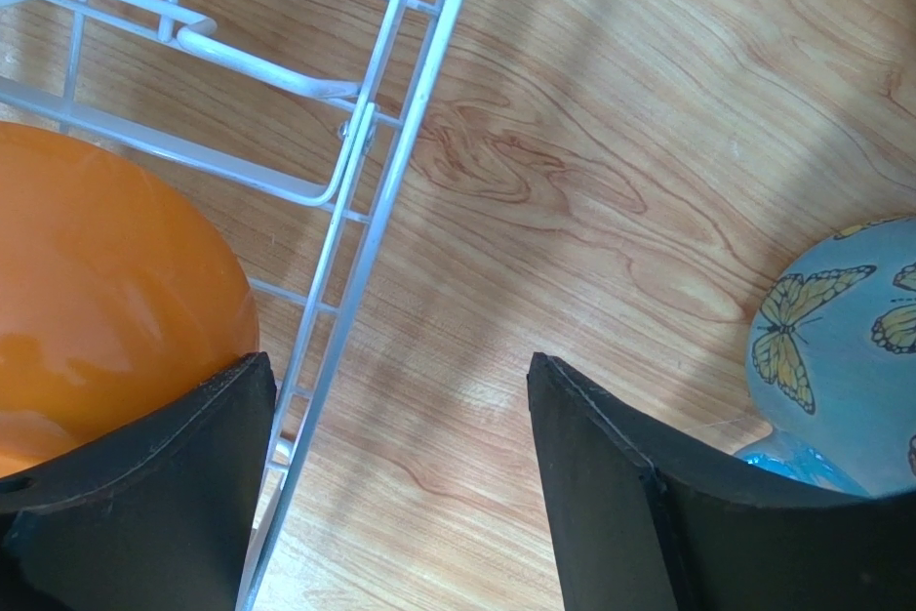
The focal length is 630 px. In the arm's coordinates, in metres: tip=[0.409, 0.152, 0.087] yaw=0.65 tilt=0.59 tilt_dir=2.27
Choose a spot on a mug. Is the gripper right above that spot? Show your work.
Mug: pixel (892, 340)
Going straight down, the gripper lands at: (408, 288)
Gap right in the image ~ 0.118 m
Gap up in the image ~ 0.005 m, after correcting for the viewing angle (in raw pixels, the point is below the landing spot)
Image right, in the arm's axes = (cos(yaw), sin(yaw)) = (cos(0.65), sin(0.65)) = (0.796, 0.605)
Image up, in the arm's axes = (-sin(yaw), cos(yaw)) = (-0.605, 0.796)
Move = gap right * image right + gap up * image up = 0.118 * (0.796, 0.605) + 0.005 * (-0.605, 0.796) = (0.091, 0.075) m
New position = tip + move = (0.409, 0.152) + (0.091, 0.075) = (0.500, 0.227) m
Length of the move = sqrt(0.091**2 + 0.075**2) = 0.118 m
Lined up (within 0.02 m)? 0.118 >= 0.02, so no
